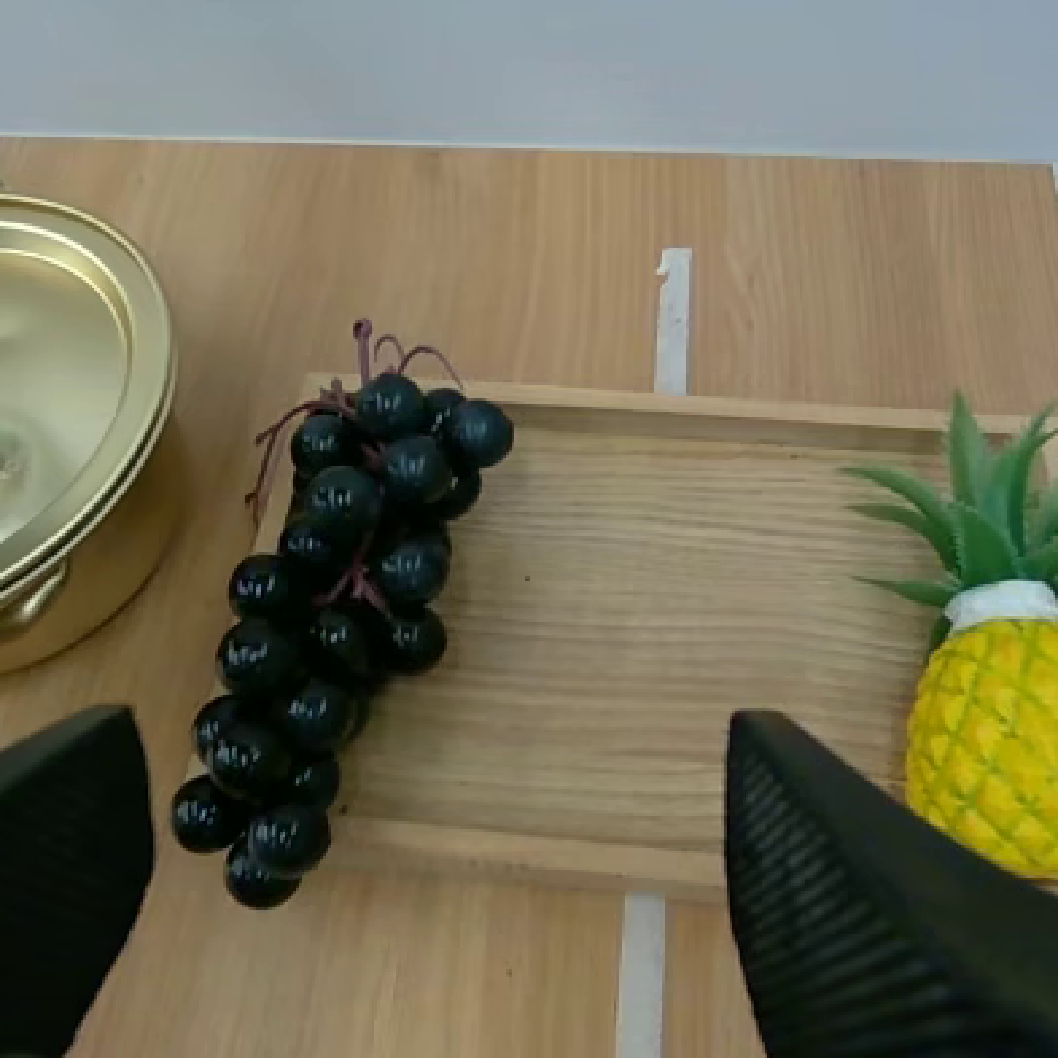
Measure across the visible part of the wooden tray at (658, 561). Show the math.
Physical span ~ 15.9 cm
Edges: (616, 886), (664, 396)
Apparent span = sqrt((664 - 616)**2 + (886 - 396)**2) = 492 px
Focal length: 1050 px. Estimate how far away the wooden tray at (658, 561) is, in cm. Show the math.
Distance from the camera = focal length * physical span / apparent span = 1050 * 15.9 / 492 = 33.9 cm
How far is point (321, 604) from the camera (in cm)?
29.9
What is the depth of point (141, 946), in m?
0.297
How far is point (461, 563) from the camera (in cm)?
34.7
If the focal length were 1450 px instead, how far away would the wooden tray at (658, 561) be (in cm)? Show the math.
Distance from the camera = focal length * physical span / apparent span = 1450 * 15.9 / 492 = 46.9 cm
